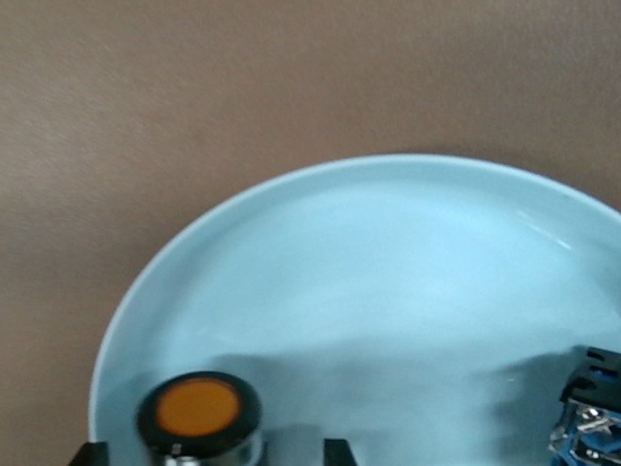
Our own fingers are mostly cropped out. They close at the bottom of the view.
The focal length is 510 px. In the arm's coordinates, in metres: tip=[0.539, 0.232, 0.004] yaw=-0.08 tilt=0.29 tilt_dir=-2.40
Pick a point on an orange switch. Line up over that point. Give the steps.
Orange switch: pixel (199, 456)
Where the gripper would land: (218, 463)
Gap right in the image ≈ 0.003 m
Gap up in the image ≈ 0.023 m
Image right, in the arm's axes = (cos(yaw), sin(yaw)) = (cos(-0.08), sin(-0.08)) = (0.997, -0.080)
Image up, in the arm's axes = (-sin(yaw), cos(yaw)) = (0.080, 0.997)
Move = gap right * image right + gap up * image up = 0.003 * (0.997, -0.080) + 0.023 * (0.080, 0.997) = (0.005, 0.023) m
Target = tip + move = (0.539, 0.232) + (0.005, 0.023) = (0.544, 0.255) m
Length of the move = sqrt(0.005^2 + 0.023^2) = 0.024 m
Lined up to begin with (within 0.02 m)? 0.024 >= 0.02, so no
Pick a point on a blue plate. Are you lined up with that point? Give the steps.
Blue plate: pixel (419, 252)
Where the gripper would land: (218, 463)
Gap right in the image ≈ 0.058 m
Gap up in the image ≈ 0.069 m
Image right, in the arm's axes = (cos(yaw), sin(yaw)) = (cos(-0.08), sin(-0.08)) = (0.997, -0.080)
Image up, in the arm's axes = (-sin(yaw), cos(yaw)) = (0.080, 0.997)
Move = gap right * image right + gap up * image up = 0.058 * (0.997, -0.080) + 0.069 * (0.080, 0.997) = (0.063, 0.064) m
Target = tip + move = (0.539, 0.232) + (0.063, 0.064) = (0.602, 0.296) m
Length of the move = sqrt(0.063^2 + 0.064^2) = 0.090 m
Lined up (within 0.02 m)? 0.090 >= 0.02, so no
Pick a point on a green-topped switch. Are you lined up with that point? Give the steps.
Green-topped switch: pixel (613, 456)
Where the gripper would land: (218, 463)
Gap right in the image ≈ 0.103 m
Gap up in the image ≈ 0.028 m
Image right, in the arm's axes = (cos(yaw), sin(yaw)) = (cos(-0.08), sin(-0.08)) = (0.997, -0.080)
Image up, in the arm's axes = (-sin(yaw), cos(yaw)) = (0.080, 0.997)
Move = gap right * image right + gap up * image up = 0.103 * (0.997, -0.080) + 0.028 * (0.080, 0.997) = (0.105, 0.020) m
Target = tip + move = (0.539, 0.232) + (0.105, 0.020) = (0.644, 0.252) m
Length of the move = sqrt(0.105^2 + 0.020^2) = 0.107 m
Lined up (within 0.02 m)? 0.107 >= 0.02, so no
